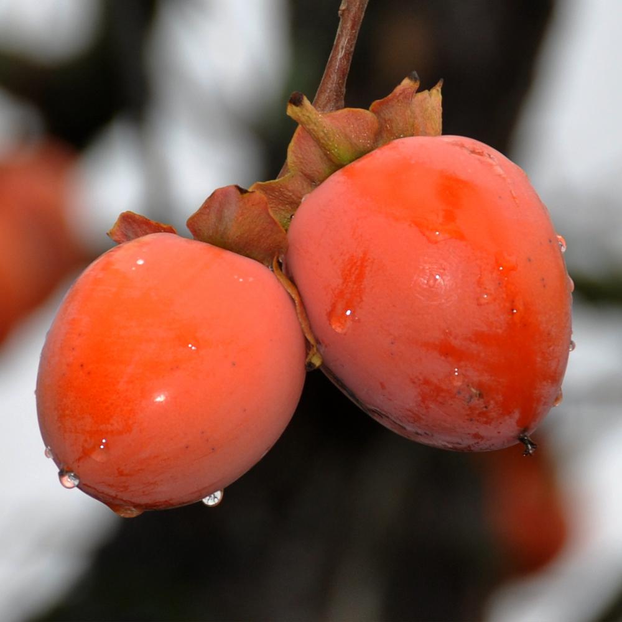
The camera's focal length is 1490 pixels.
Q1. Can you tell how far the pair of persimmons is from the camera?
A) 63.7 centimetres
B) 140.0 centimetres
C) 29.0 centimetres
A1. C

Q2. What's the distance to the persimmon fruit at pixel (435, 292) from the camera position?
A) 16.5 centimetres
B) 28.5 centimetres
A2. B

Q3. Let me check the distance from the pair of persimmons at pixel (372, 305) to the persimmon fruit at pixel (435, 292).
A3. 1.3 centimetres.

Q4. What's the distance to the persimmon calyx at pixel (311, 167) from the camera position?
A) 236.9 centimetres
B) 32.2 centimetres
C) 121.7 centimetres
D) 62.6 centimetres
A4. B

